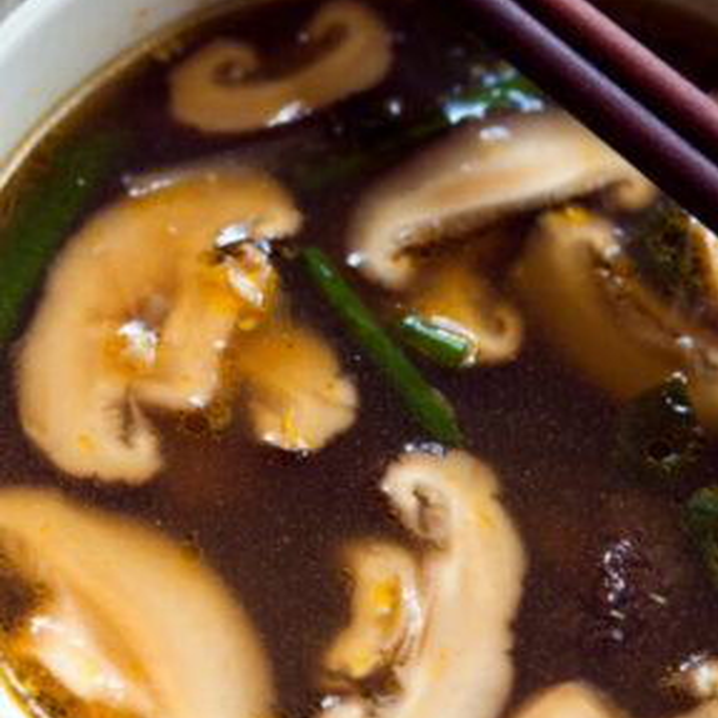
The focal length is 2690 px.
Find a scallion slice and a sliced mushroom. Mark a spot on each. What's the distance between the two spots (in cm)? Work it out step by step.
Scallion slice: pixel (381, 348), depth ≈ 35.8 cm
Sliced mushroom: pixel (424, 631), depth ≈ 33.9 cm
Offset in the image plane ≈ 3.7 cm
Depth offset = 35.8 - 33.9 = 1.9 cm
Distance = √(offset in the image plane² + depth offset²) = √(3.7² + 1.9²) = 4.2 cm
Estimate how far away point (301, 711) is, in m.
0.332
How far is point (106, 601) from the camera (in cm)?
33.7
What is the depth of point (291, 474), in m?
0.348
